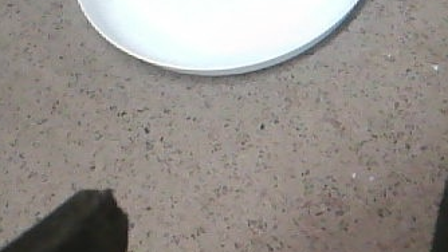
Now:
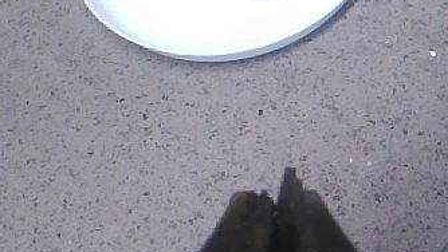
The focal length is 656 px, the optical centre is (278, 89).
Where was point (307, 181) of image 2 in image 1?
[310, 196]
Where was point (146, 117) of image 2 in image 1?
[148, 131]
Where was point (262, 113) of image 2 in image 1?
[264, 127]
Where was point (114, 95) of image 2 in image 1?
[116, 109]
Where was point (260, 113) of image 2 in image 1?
[263, 127]
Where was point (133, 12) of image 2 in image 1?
[134, 25]
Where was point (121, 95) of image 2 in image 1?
[122, 109]
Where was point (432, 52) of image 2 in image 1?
[435, 66]
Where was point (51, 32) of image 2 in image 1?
[52, 45]
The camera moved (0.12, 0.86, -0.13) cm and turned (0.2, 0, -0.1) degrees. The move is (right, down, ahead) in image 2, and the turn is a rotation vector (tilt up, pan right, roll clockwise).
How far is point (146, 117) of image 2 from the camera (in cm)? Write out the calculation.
In image 1: (148, 131)
Lens distortion: small
Without the rotation = (148, 131) rotated by (-0.2, 0, 0.1) degrees = (148, 133)
Disparity in y = 133 − 117 = 16 px
Pixels from centre = 133 − 89 = 44 px
Depth = (focal length × move down − pixels from centre × move ahead) / disparity = (656 × 0.86 − 44 × (-0.13)) / 16 = (564.16 − (-5.72)) / 16 = 569.88 / 16 = 35.6 cm
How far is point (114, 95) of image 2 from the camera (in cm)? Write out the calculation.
In image 1: (116, 109)
Lens distortion: small
Without the rotation = (116, 109) rotated by (-0.2, 0, 0.1) degrees = (116, 111)
Disparity in y = 111 − 95 = 16 px
Pixels from centre = 111 − 89 = 22 px
Depth = (focal length × move down − pixels from centre × move ahead) / disparity = (656 × 0.86 − 22 × (-0.13)) / 16 = (564.16 − (-2.86)) / 16 = 567.02 / 16 = 35.4 cm
